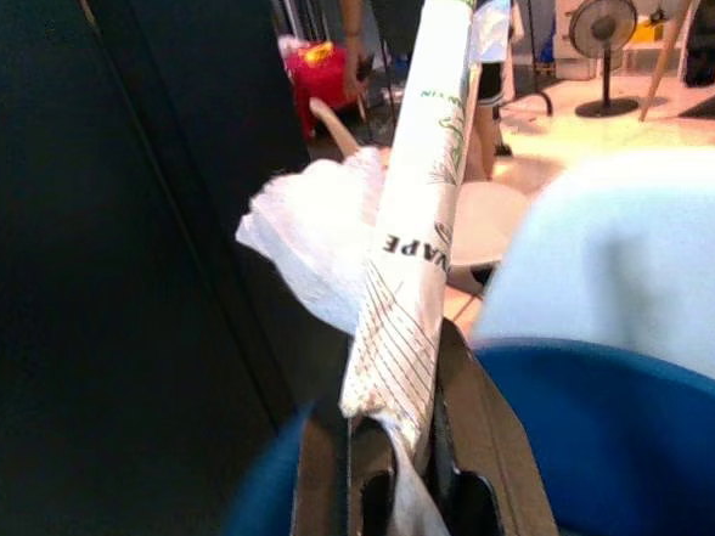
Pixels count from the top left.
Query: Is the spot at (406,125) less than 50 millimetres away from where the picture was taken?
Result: No.
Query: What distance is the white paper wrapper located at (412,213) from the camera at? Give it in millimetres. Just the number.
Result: 91
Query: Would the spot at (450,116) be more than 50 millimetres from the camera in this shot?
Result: Yes.
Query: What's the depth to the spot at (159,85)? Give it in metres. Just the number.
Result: 0.640
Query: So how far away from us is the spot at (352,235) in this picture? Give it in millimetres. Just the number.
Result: 124
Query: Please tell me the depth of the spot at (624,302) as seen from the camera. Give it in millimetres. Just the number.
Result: 320
